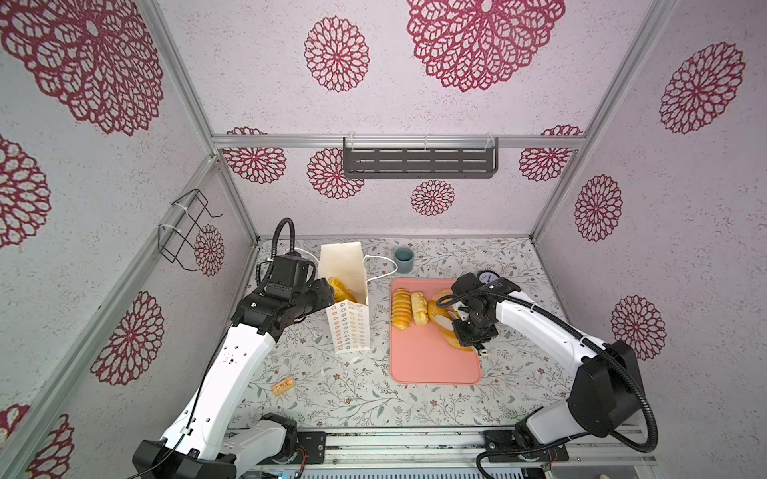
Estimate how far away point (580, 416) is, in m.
0.47
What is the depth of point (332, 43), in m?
0.76
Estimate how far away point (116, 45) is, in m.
0.63
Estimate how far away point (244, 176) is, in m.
1.06
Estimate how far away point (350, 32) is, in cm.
74.6
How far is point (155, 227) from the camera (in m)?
0.73
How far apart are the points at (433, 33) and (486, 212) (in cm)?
65.8
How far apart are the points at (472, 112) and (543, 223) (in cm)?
56.8
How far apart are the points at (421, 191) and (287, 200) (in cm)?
51.2
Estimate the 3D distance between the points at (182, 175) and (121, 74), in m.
0.26
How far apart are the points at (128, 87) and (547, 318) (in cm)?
99.0
